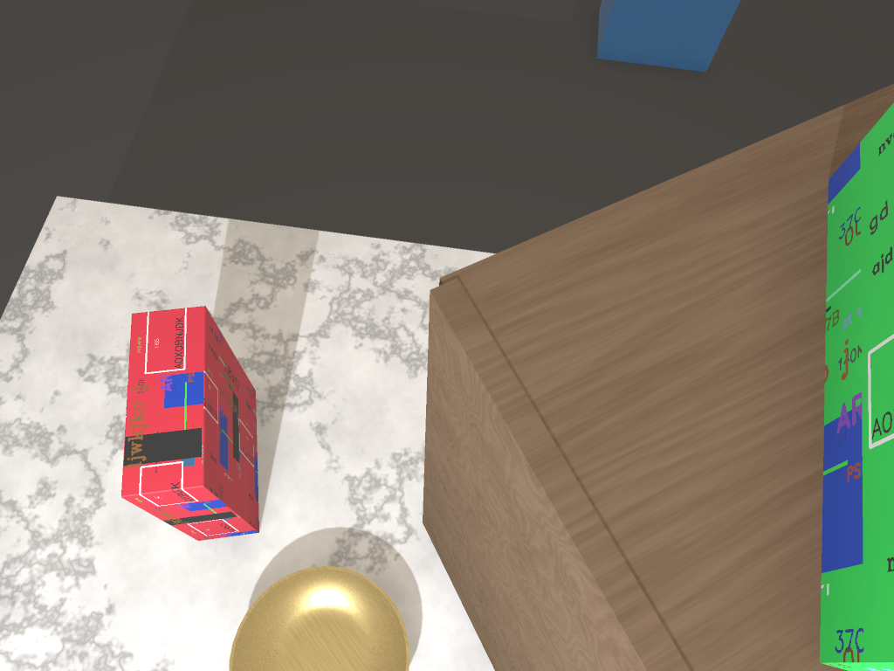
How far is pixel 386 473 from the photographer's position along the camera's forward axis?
2.471ft

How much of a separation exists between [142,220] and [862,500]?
2.824 feet

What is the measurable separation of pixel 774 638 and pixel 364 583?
50.8 centimetres

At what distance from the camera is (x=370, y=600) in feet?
2.23

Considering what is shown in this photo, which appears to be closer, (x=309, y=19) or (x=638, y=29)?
(x=638, y=29)

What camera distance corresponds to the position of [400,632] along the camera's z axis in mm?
660

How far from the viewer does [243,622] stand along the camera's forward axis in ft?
2.15

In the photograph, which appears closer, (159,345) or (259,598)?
(159,345)

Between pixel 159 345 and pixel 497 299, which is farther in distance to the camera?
pixel 159 345

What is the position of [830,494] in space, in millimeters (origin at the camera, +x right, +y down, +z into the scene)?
(134, 55, 243)

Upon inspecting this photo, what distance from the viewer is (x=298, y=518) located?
2.393 feet

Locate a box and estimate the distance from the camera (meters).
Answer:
[189,426], 0.554 meters

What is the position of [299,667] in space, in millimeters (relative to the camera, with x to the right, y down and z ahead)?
(-141, 319, 665)

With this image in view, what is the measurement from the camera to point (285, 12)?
2064 mm

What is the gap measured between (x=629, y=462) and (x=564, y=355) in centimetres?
4.7

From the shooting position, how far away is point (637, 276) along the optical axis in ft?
0.94

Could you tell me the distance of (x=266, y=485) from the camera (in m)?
0.74

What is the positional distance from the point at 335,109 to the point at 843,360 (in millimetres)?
1828
